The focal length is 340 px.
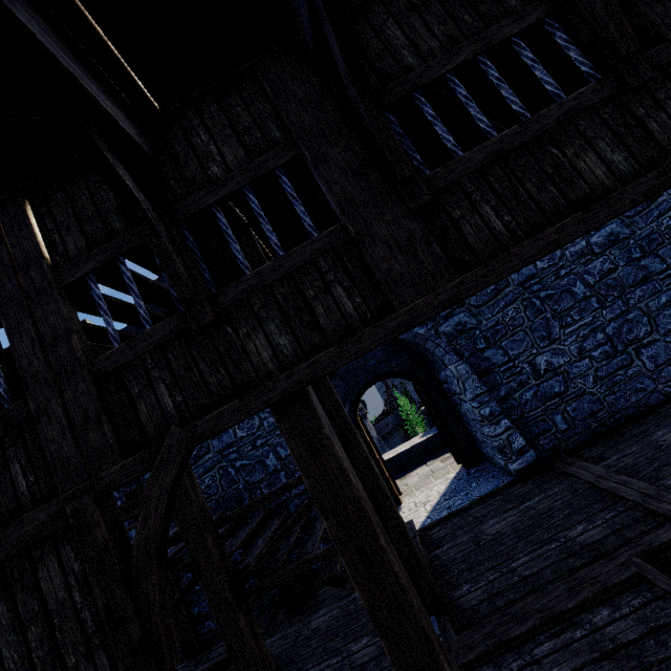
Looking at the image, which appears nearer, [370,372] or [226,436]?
[226,436]

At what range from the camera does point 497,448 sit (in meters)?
6.21

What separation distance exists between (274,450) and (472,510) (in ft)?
12.7

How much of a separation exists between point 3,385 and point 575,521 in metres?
6.52

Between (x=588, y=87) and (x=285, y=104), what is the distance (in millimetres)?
2532

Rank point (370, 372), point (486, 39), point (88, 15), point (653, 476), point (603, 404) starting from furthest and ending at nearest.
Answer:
point (370, 372) → point (603, 404) → point (653, 476) → point (486, 39) → point (88, 15)

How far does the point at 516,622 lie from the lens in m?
3.38

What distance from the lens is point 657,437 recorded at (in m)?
5.22

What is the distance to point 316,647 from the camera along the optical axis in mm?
4668

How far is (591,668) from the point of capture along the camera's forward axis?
8.78 ft

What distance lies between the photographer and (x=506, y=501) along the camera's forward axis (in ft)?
18.8

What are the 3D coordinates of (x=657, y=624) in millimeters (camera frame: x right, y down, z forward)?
(2628, 2354, 2734)

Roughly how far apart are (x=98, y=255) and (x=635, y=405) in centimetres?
857

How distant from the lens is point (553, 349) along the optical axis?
6.52 m

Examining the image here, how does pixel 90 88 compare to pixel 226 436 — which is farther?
pixel 226 436

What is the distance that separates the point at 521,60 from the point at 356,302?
5295mm

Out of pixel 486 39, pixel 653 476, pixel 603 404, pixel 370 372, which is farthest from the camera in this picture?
pixel 370 372

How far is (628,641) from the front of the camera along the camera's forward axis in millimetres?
2732

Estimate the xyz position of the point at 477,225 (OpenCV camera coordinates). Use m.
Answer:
(1.14, -0.88, 2.70)

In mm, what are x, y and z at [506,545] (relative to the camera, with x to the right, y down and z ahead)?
(2361, 2895, 4621)

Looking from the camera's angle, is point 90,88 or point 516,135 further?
point 516,135

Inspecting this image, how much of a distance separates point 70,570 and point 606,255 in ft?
30.0

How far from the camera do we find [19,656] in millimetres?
2549
